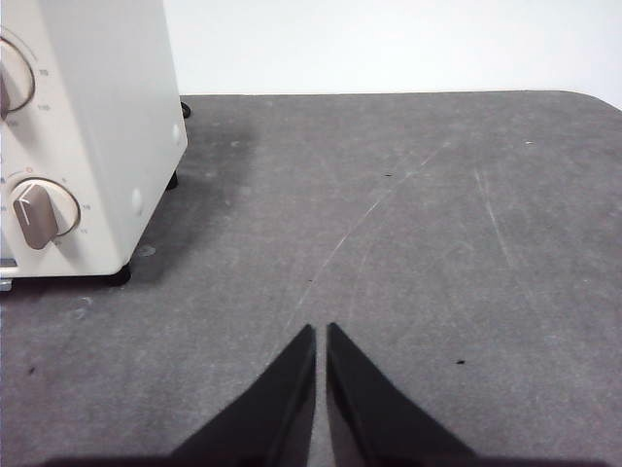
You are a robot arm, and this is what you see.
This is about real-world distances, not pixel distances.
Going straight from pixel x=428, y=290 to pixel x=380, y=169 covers 19.0 cm.
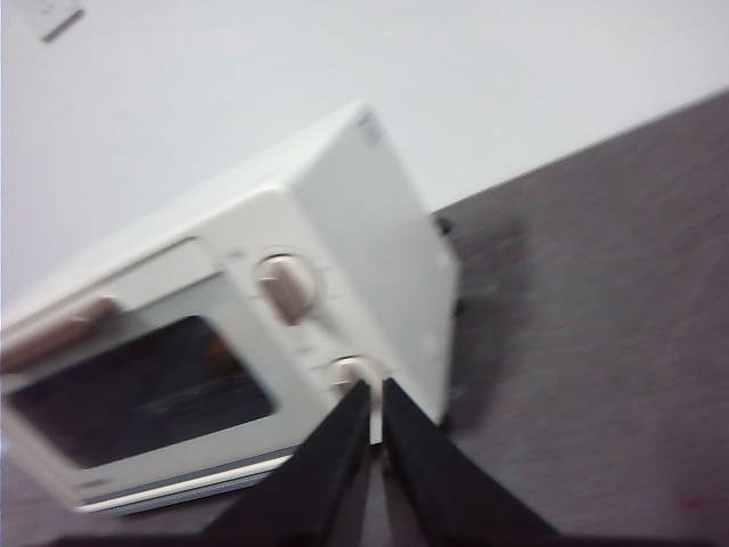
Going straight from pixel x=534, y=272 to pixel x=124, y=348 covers 33.5 cm.
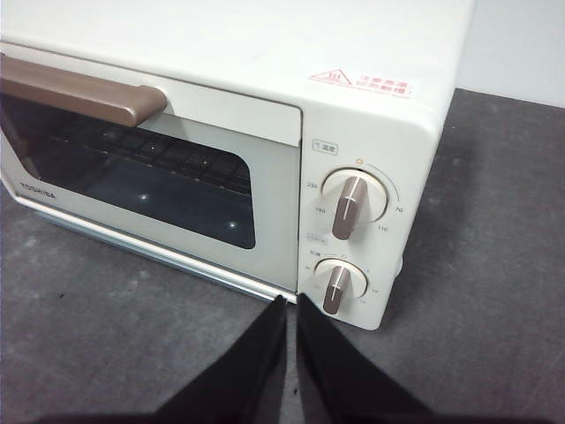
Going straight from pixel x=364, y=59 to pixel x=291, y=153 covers 6.2 cm.
